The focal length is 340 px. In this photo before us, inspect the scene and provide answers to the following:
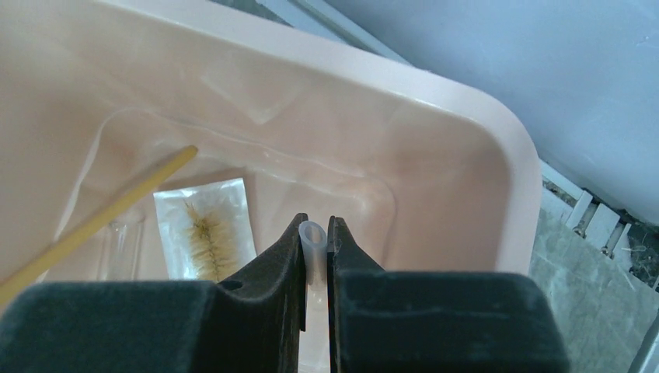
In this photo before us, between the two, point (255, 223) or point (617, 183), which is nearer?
point (255, 223)

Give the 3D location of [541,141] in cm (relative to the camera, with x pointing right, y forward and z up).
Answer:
(17.8, 29.0, 3.7)

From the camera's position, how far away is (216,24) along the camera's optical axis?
0.353ft

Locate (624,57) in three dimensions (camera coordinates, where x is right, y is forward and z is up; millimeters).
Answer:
(162, 187, 71)

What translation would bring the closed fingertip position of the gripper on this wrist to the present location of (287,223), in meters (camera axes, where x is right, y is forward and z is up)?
(-0.028, 0.086, -0.008)

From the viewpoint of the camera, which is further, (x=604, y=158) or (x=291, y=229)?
(x=604, y=158)

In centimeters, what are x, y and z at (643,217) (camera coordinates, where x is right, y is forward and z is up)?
(26.4, 28.6, -2.8)

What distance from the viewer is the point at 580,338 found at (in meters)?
0.25

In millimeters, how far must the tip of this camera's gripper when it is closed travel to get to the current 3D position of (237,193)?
104

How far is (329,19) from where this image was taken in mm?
277

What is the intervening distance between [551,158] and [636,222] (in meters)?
0.09

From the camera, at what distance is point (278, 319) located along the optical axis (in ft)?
0.23

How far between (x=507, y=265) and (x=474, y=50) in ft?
0.64

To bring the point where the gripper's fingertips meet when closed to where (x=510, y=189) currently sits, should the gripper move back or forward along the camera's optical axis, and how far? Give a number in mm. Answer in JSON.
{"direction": "back", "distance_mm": 42}

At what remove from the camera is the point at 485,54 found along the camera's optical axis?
0.807ft

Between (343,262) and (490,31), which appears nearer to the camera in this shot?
(343,262)

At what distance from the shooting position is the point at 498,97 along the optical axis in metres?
0.28

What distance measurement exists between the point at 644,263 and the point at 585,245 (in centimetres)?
6.1

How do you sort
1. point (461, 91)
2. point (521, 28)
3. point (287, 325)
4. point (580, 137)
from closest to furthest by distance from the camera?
point (287, 325), point (461, 91), point (521, 28), point (580, 137)

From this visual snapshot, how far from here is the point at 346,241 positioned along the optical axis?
0.373 ft

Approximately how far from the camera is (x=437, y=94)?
0.11 m

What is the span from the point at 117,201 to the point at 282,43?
6.72 inches

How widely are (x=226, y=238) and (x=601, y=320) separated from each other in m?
0.29

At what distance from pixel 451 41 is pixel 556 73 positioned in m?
0.08

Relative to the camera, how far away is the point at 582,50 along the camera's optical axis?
198 mm

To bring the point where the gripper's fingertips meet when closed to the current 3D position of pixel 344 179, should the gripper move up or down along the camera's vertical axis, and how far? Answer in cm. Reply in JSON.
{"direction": "up", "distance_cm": 2.3}

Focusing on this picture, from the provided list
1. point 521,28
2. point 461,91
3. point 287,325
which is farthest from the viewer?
point 521,28
